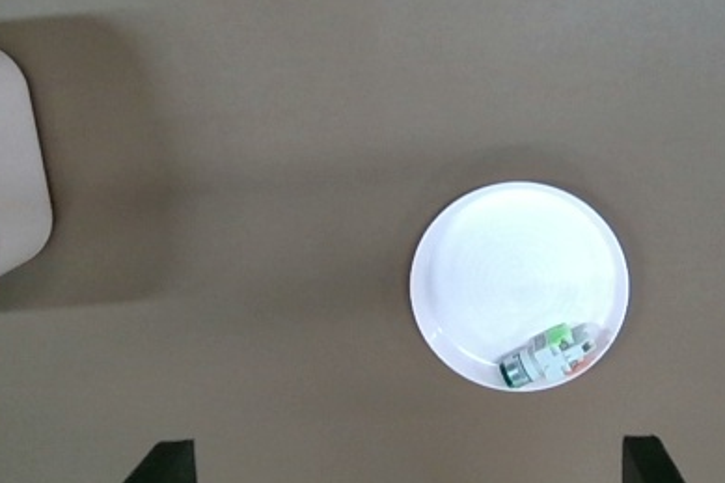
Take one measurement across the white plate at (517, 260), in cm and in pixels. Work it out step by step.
Physical size ~ 18.4 cm
Opposite edges: (414, 315), (619, 246)
Size in the image = sqrt((619 - 414)**2 + (315 - 246)**2) = 216 px
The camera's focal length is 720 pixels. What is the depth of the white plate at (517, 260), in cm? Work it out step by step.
Depth = focal length * physical size / size in the image = 720 * 18.4 / 216 = 61.3 cm
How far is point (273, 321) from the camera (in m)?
0.65
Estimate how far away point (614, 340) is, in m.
0.61
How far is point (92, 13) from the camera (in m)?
0.62
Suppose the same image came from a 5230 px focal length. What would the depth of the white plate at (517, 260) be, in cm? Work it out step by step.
Depth = focal length * physical size / size in the image = 5230 * 18.4 / 216 = 445.5 cm
